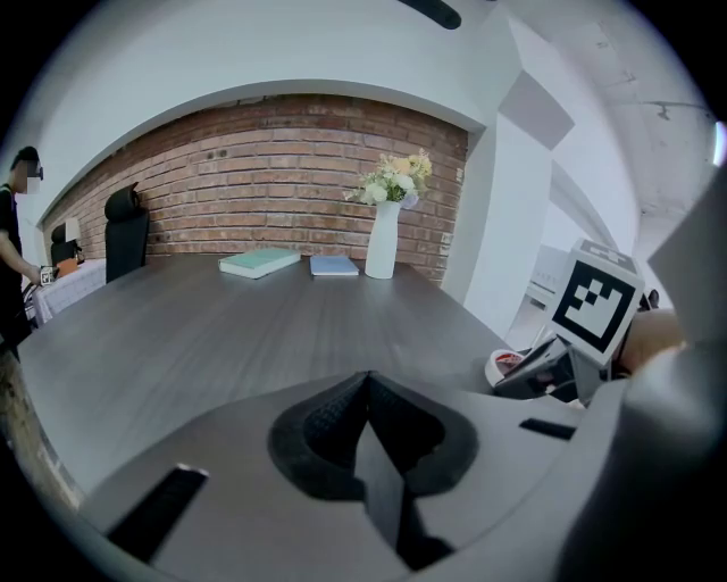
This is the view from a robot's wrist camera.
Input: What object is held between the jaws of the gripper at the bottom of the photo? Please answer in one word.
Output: Nothing
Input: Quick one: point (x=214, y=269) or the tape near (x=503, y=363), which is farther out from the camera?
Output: point (x=214, y=269)
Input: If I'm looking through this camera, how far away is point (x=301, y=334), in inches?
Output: 9.7 inches
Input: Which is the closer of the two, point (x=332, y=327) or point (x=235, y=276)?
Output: point (x=332, y=327)
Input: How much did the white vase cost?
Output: The price of the vase cannot be determined from the photo.
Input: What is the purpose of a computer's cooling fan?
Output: A cooling fan moves air through the computer to carry heat away from its components.
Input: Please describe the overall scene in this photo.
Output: The photo shows a wide-angle view of a room with a dark table in front of a red brick wall. A white vase of flowers and two flat, book-like items rest on the table, while a gripper occupies the foreground. A person in dark clothing stands at the left, and a white cube bearing a black-and-white marker is visible at the right.
